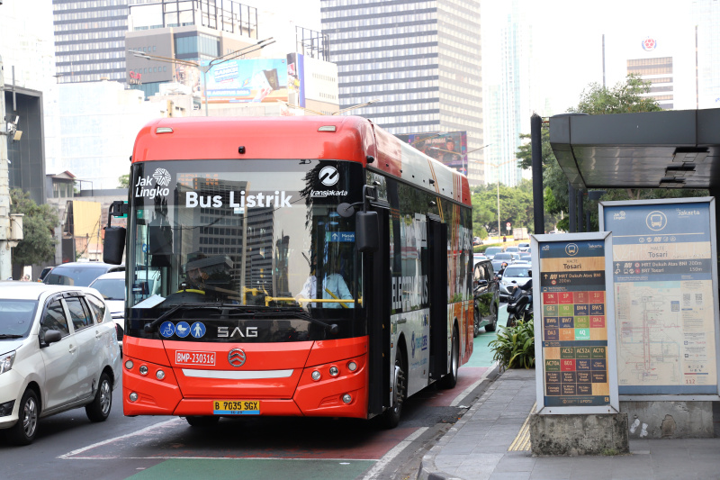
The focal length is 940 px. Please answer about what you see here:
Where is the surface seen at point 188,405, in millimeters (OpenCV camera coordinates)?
(-1659, 1603, 9125)

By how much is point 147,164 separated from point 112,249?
920 mm

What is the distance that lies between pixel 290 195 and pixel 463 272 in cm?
649

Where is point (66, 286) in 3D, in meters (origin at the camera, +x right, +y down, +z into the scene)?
(-3.71, 0.59, 11.91)

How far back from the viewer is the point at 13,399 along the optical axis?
9406mm

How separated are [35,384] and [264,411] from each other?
2717mm

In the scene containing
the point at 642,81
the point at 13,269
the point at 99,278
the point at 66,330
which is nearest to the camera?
the point at 66,330

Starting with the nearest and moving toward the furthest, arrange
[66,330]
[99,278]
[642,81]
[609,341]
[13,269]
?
[609,341] < [66,330] < [99,278] < [642,81] < [13,269]

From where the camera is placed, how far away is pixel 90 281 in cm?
2566

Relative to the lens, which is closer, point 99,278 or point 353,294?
point 353,294

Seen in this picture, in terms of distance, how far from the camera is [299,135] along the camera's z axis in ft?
31.0

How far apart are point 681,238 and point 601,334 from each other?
4.34ft

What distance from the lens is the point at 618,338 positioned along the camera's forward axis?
28.9 ft

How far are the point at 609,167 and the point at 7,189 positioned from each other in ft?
133

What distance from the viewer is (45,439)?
10367mm

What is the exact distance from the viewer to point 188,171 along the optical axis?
9.40m

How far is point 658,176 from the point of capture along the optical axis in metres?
13.9

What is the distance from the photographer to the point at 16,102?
241 ft

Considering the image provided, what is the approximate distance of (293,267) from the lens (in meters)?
9.05

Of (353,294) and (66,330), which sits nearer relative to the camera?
(353,294)

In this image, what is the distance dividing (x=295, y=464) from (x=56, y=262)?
2910 inches

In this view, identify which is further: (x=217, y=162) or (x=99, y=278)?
(x=99, y=278)

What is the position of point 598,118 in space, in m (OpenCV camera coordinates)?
(2.31, -1.18, 9.13)
